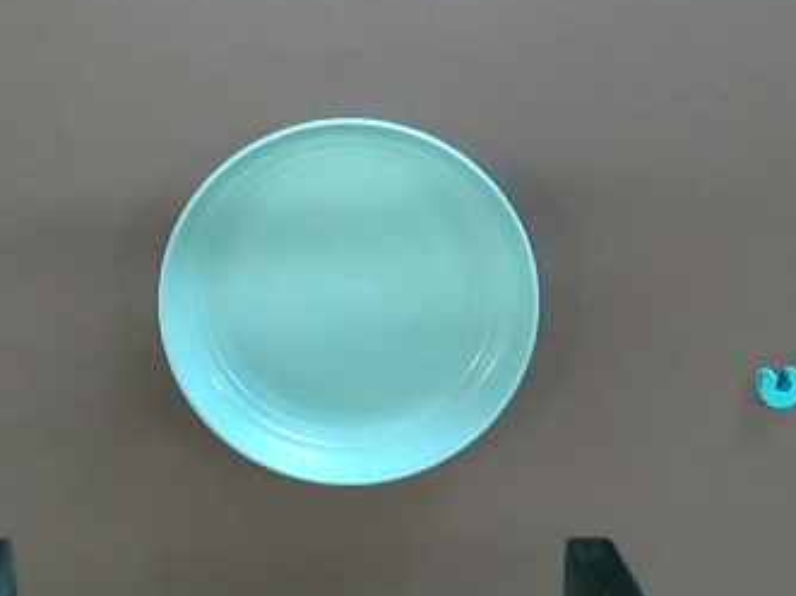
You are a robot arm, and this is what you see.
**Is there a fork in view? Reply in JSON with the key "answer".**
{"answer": "no"}

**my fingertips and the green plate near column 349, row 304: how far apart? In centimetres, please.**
34

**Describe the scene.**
A round, light turquoise plate sits on a plain brownish-grey surface. A small bright blue curved object is partly in view at the right edge, and dark gripper tips show at the bottom.

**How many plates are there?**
There is one plate.

